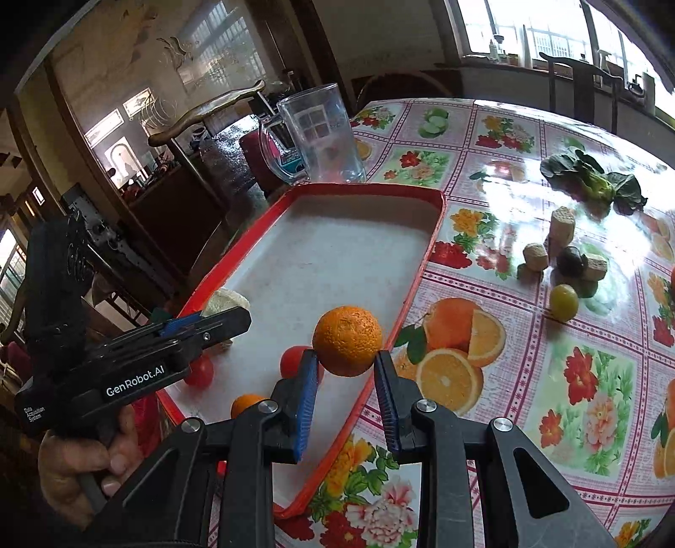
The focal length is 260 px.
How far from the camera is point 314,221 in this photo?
30.7 cm

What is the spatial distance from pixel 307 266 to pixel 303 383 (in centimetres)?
18.0

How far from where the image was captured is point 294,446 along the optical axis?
0.064 m

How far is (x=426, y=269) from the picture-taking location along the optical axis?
219 millimetres

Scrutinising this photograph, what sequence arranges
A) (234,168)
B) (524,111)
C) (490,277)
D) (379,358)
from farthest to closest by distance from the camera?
(234,168)
(524,111)
(490,277)
(379,358)

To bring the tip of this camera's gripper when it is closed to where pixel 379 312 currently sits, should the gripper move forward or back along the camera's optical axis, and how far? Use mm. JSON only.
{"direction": "forward", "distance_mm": 74}

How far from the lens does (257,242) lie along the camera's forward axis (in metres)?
0.301

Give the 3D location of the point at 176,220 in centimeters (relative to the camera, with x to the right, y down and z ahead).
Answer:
(-75.7, -31.5, 96.8)

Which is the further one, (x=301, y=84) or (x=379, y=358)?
(x=301, y=84)

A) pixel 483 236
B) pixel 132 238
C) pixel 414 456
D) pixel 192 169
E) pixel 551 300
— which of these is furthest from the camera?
pixel 132 238

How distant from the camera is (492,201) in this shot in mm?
249

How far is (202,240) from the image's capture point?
109.6 cm

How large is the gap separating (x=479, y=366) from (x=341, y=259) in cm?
15.9

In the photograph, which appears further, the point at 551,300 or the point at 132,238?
the point at 132,238

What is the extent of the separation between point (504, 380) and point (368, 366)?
101 mm

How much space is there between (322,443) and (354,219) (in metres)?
0.229

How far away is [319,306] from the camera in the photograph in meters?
0.225

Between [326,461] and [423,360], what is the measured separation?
93 mm

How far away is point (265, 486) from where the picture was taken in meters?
0.048

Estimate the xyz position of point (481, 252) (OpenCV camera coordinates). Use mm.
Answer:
(125, -35, 212)

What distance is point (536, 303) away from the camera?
16.4cm

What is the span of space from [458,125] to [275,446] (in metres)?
0.465

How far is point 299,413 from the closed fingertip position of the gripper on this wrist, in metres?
0.054

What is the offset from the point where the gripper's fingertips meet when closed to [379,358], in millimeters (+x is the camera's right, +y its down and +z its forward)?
(15, -6, -17)

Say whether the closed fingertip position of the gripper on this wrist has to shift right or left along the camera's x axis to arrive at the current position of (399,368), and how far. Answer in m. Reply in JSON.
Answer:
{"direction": "right", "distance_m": 0.037}

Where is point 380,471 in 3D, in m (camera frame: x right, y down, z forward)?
(0.022, 0.111, 0.130)
